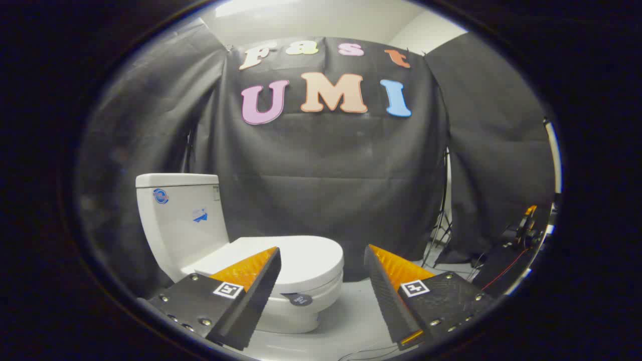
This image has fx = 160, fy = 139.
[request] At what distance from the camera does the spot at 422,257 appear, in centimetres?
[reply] 86.1 centimetres.
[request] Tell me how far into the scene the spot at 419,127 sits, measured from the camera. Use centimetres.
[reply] 76.2 centimetres.
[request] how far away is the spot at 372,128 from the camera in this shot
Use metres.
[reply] 0.792 metres.
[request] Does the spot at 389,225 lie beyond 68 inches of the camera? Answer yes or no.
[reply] No.
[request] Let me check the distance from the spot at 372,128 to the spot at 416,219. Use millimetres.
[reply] 625 millimetres.
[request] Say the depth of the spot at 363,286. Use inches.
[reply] 28.4 inches.
